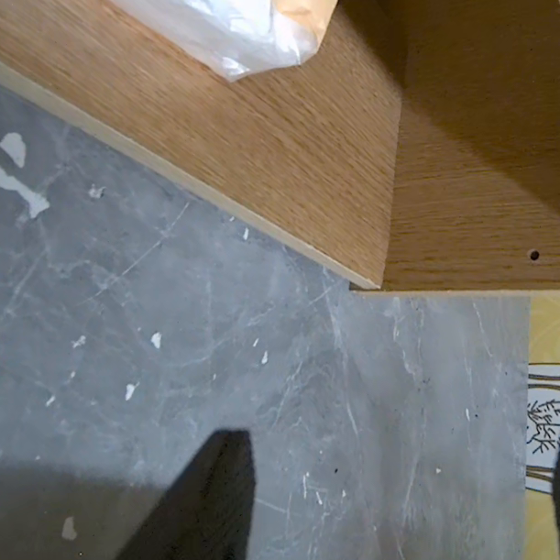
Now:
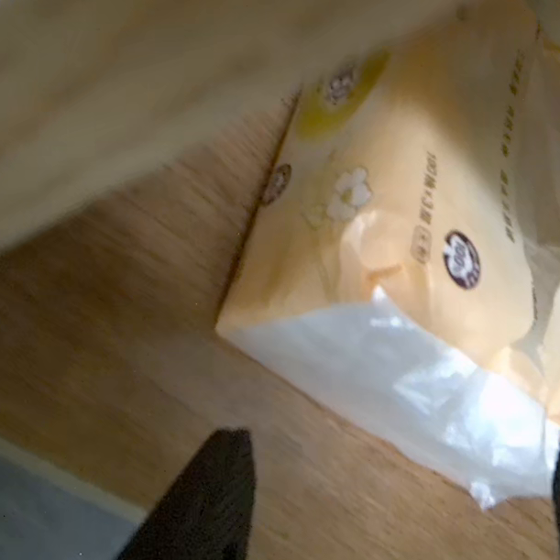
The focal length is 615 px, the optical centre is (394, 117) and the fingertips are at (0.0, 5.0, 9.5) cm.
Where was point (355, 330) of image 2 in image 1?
out of view
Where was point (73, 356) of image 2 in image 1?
out of view
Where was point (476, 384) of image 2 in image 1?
out of view
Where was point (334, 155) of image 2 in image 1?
out of view
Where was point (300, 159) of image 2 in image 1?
out of view
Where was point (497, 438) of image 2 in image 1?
[234, 12]
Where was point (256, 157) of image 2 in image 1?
out of view
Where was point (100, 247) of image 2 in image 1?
out of view
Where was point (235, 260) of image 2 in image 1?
out of view
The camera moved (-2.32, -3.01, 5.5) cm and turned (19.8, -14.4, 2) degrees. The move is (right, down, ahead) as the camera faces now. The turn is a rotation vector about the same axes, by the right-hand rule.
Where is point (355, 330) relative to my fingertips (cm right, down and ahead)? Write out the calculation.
Match in image 1: out of view, so can't triangulate
Depth by eye ≈ 11.9 cm
Right of the camera ≈ -0.7 cm
Down from the camera ≈ 3.9 cm
Offset = (right, down, depth) − fingertips = (-0.7, 3.9, 11.9) − (0.0, 5.0, 9.5) = (-0.7, -1.1, 2.4) cm
Is that point where the fingertips would close? no
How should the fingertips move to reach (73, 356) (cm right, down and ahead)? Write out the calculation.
Match in image 1: out of view, so can't triangulate
Depth by eye ≈ 11.2 cm
Right of the camera ≈ -5.9 cm
Down from the camera ≈ 4.1 cm
Offset = (right, down, depth) − fingertips = (-5.9, 4.1, 11.2) − (0.0, 5.0, 9.5) = (-5.9, -0.9, 1.7) cm
Is that point where the fingertips would close? no
